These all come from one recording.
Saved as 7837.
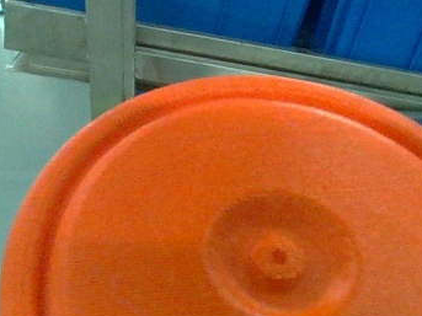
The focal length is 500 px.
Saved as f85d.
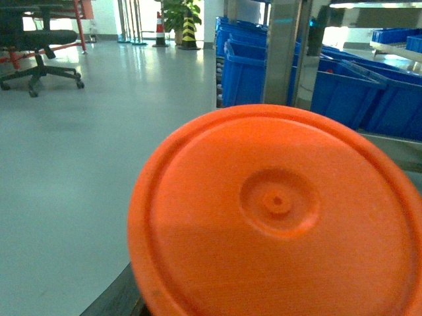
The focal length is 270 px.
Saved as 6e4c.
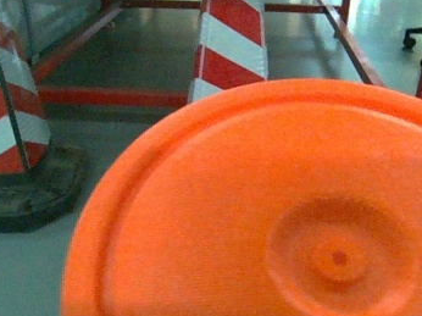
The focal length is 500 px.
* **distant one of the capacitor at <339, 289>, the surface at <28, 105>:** surface at <28, 105>
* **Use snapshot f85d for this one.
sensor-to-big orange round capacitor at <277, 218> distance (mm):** 72
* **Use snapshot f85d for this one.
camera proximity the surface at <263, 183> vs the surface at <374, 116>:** surface at <263, 183>
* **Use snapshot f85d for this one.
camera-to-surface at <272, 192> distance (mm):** 75
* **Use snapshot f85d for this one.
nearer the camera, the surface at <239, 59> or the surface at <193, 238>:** surface at <193, 238>
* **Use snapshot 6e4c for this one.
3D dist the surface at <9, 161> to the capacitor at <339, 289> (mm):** 1112
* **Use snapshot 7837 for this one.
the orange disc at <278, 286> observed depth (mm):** 73
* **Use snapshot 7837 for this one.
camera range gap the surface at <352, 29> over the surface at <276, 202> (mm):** 719
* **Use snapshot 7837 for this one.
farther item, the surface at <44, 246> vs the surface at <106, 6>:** surface at <106, 6>
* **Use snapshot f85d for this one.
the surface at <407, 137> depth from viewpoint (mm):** 899
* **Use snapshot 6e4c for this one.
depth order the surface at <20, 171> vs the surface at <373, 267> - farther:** surface at <20, 171>
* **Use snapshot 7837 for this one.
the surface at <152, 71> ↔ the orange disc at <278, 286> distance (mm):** 668
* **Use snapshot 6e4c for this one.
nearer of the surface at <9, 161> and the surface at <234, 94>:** surface at <234, 94>
